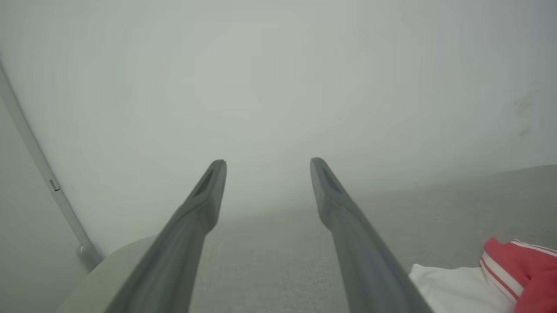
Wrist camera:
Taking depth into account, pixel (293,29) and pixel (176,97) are 13 in apart.
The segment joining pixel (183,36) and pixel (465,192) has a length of 28 in.
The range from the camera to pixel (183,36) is 20 in.
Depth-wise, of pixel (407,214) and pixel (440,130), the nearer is pixel (407,214).
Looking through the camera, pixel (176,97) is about 21 in away.
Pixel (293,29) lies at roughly 20 in from the camera.
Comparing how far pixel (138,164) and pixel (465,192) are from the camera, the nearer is pixel (465,192).
